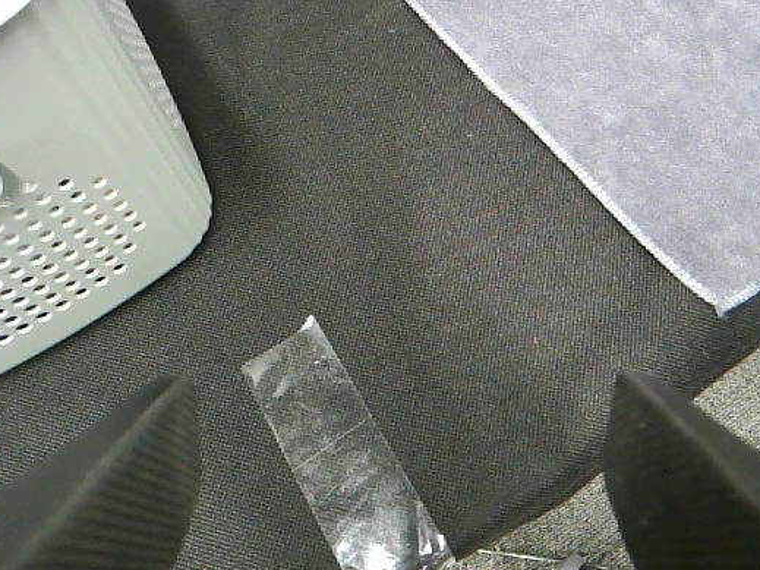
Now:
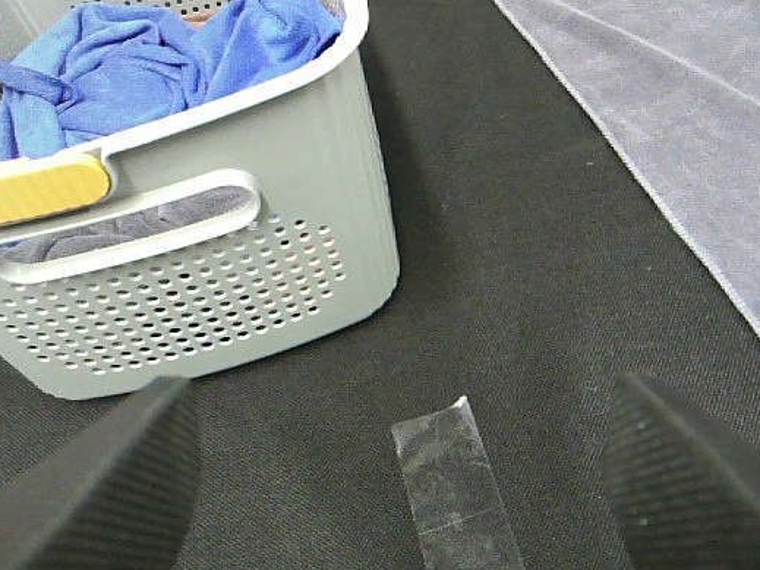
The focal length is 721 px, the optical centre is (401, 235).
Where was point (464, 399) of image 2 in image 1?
[312, 318]
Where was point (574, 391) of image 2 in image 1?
[420, 282]
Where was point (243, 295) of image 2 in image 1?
[25, 277]
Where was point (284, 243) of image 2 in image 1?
[54, 210]
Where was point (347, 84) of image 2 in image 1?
[67, 4]
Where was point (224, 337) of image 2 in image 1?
[21, 325]
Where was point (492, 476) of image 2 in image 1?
[356, 391]
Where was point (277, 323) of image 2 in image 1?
[80, 293]
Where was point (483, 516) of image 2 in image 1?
[355, 432]
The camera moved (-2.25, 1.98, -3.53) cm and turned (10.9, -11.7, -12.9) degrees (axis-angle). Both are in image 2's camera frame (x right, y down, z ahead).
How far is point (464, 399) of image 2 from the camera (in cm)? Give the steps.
In image 1: (312, 318)
Lens distortion: small
With the camera's turn undone = (312, 318) rotated by (-10.9, 11.7, 12.9) degrees = (426, 454)
Shift in y = 454 - 399 = 55 px
Pixels from centre = 454 - 235 = 219 px
Depth = (focal length * move down - pixels from centre * move ahead) / shift = (721 * 1.98 - 219 * (-3.53)) / 55 = (1427.58 - (-773.07)) / 55 = 2200.65 / 55 = 40.0 cm
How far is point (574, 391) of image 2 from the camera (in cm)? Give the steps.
In image 1: (420, 282)
Lens distortion: small
With the camera's turn undone = (420, 282) rotated by (-10.9, 11.7, 12.9) degrees = (545, 446)
Shift in y = 446 - 391 = 55 px
Pixels from centre = 446 - 235 = 211 px
Depth = (focal length * move down - pixels from centre * move ahead) / shift = (721 * 1.98 - 211 * (-3.53)) / 55 = (1427.58 - (-744.83)) / 55 = 2172.41 / 55 = 39.5 cm
